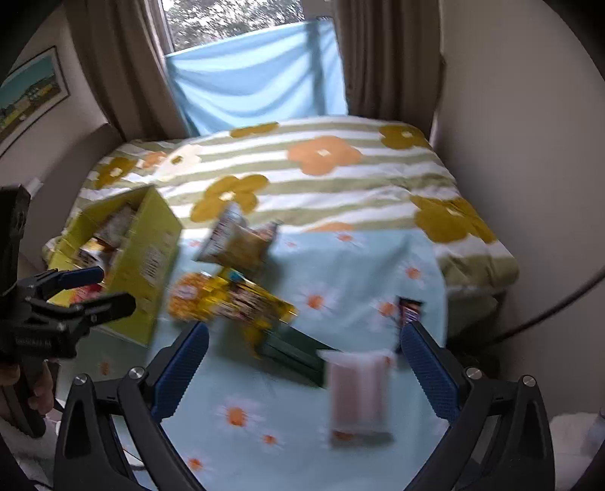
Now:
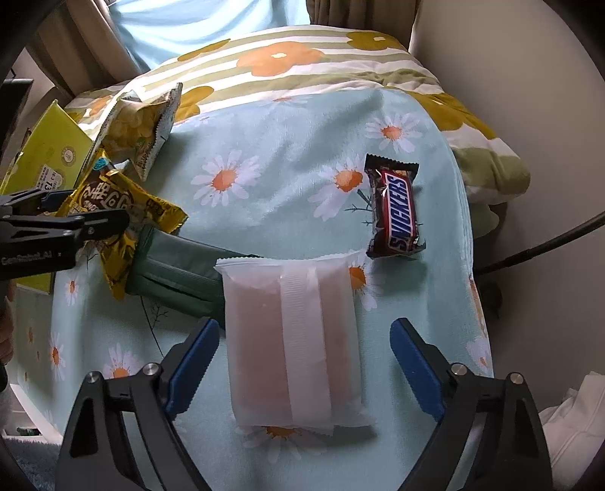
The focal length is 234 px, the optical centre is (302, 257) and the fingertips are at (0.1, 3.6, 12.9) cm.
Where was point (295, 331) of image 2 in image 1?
[363, 386]
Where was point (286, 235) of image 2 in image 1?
[353, 339]
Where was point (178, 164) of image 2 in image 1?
[279, 281]
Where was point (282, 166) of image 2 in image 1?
[349, 298]
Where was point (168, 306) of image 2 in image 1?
[287, 367]
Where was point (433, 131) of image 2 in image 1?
[437, 276]
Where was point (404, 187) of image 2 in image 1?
[415, 316]
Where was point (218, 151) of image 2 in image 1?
[308, 278]
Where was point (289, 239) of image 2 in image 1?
[355, 341]
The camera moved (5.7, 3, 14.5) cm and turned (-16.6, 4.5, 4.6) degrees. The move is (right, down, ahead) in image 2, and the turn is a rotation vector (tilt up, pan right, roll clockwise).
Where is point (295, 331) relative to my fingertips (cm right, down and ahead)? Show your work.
In image 1: (363, 386)
Lens distortion: too large to triangulate
Depth ≈ 10.2 cm
Right of the camera = (x - centre x) · depth / focal length = (295 - 302) · 10.2 / 234 = -0.3 cm
Down from the camera = (y - centre y) · depth / focal length = (331 - 257) · 10.2 / 234 = 3.2 cm
From the fingertips = (right, down, depth) - fingertips = (-0.3, 3.2, 10.2) - (0.1, 3.6, 12.9) = (-0.4, -0.4, -2.7) cm
Would closing now pinch that exact spot? maybe
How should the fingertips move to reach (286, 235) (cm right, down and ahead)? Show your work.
In image 1: (353, 339)
Lens distortion: too large to triangulate
Depth ≈ 15.1 cm
Right of the camera = (x - centre x) · depth / focal length = (286 - 302) · 15.1 / 234 = -1.0 cm
Down from the camera = (y - centre y) · depth / focal length = (235 - 257) · 15.1 / 234 = -1.4 cm
From the fingertips = (right, down, depth) - fingertips = (-1.0, -1.4, 15.1) - (0.1, 3.6, 12.9) = (-1.1, -5.0, 2.2) cm
Would closing now pinch that exact spot? no
